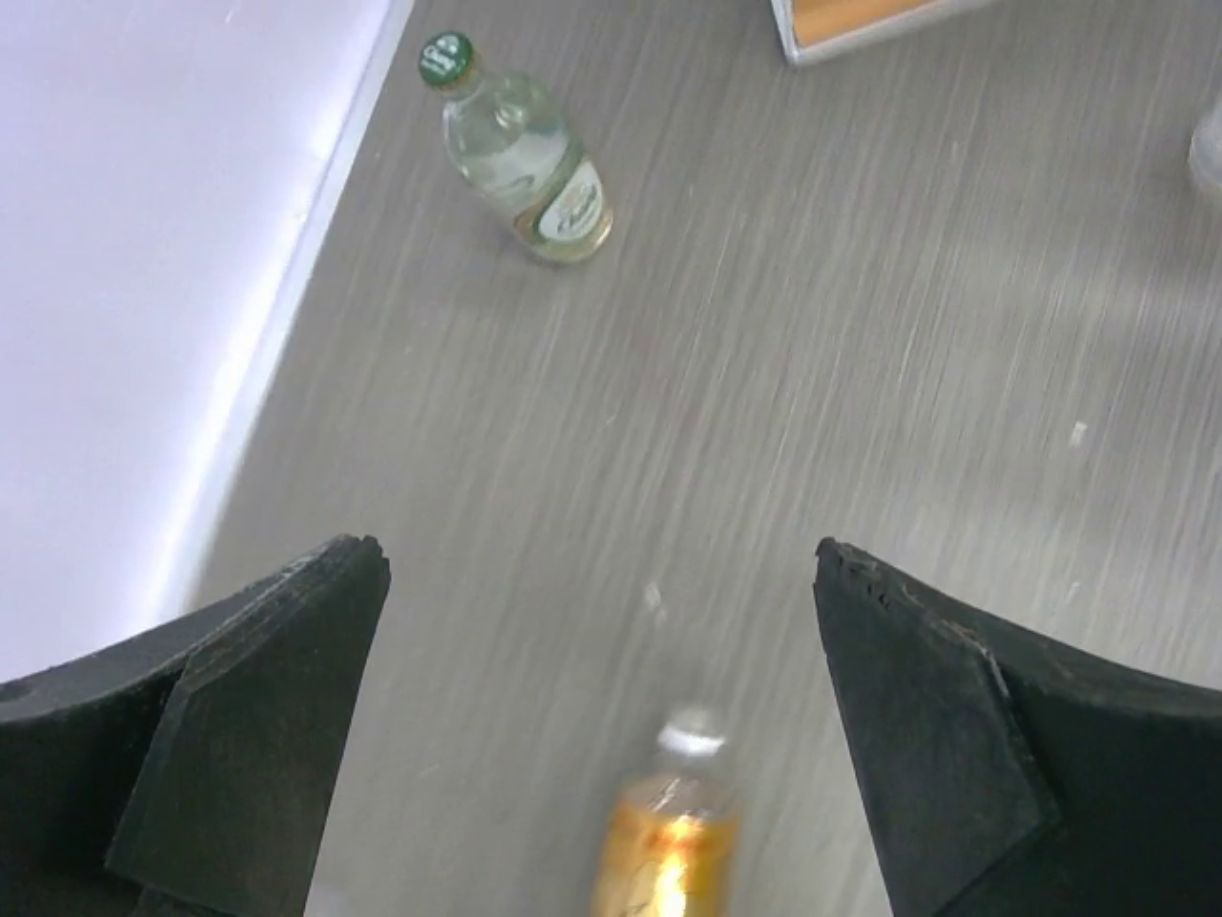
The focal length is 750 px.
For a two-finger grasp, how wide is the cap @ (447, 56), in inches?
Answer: About 1.1 inches
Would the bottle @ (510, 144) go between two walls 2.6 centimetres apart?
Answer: Nope
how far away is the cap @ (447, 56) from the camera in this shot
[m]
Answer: About 0.332 metres
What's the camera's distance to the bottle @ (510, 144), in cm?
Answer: About 37.6 centimetres
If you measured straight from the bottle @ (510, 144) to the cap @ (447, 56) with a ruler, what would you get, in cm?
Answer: About 5.4 centimetres
